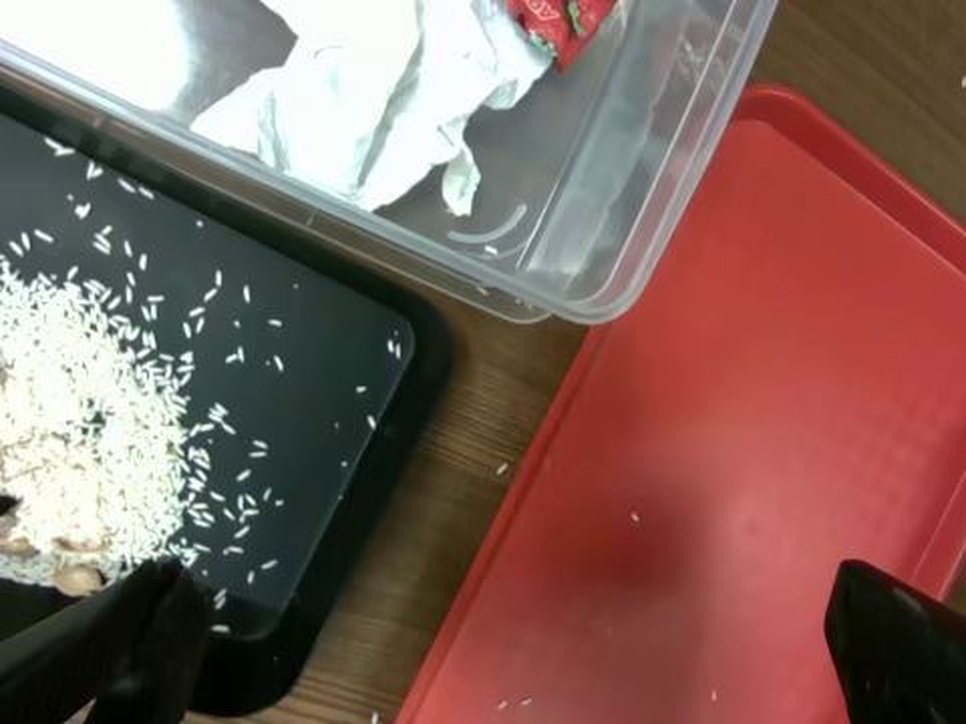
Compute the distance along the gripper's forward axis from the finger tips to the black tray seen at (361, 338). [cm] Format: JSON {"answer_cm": 19.3}
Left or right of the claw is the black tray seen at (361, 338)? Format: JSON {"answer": "left"}
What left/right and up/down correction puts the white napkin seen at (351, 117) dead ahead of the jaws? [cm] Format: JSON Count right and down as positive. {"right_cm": -6.1, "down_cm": -4.8}
